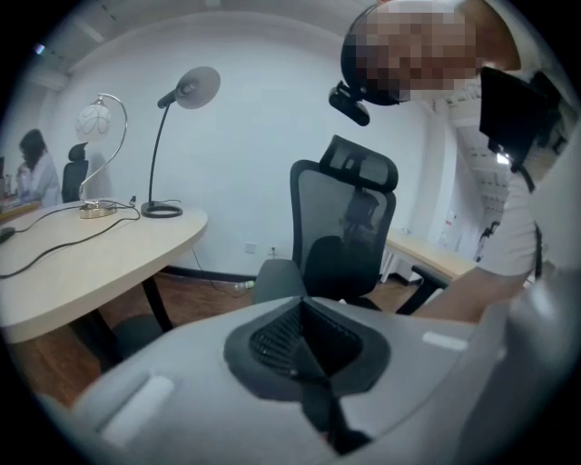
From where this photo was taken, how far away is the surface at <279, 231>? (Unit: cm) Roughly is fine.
101
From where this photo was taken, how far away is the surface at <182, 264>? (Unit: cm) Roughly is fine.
90
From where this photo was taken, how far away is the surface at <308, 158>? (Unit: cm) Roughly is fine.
91
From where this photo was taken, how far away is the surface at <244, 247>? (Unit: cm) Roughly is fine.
98
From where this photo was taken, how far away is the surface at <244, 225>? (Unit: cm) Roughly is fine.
94
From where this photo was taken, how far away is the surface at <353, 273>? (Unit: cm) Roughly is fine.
52
